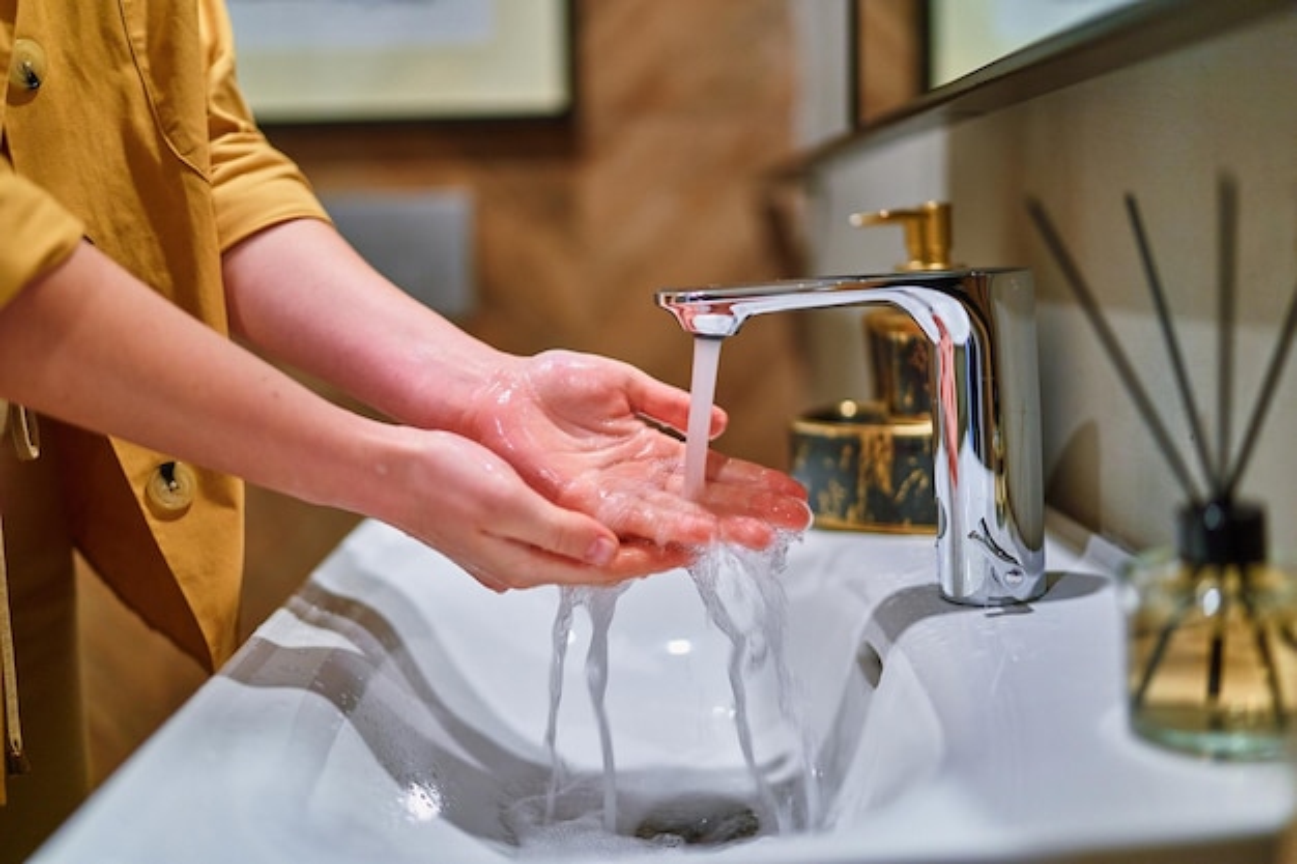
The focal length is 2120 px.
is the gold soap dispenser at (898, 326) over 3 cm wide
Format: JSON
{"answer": true}
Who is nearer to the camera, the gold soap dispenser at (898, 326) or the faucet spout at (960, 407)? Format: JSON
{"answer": "faucet spout"}
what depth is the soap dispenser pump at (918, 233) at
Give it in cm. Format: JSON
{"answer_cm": 122}
